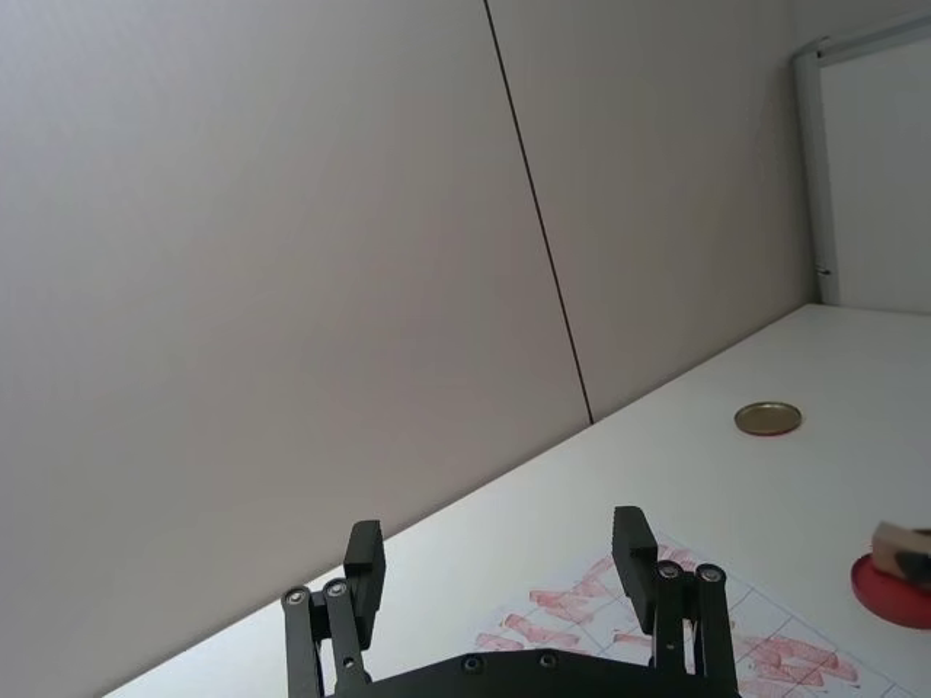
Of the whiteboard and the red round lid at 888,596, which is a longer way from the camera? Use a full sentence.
In terms of distance to the camera, between the whiteboard and the red round lid at 888,596 the larger belongs to the whiteboard.

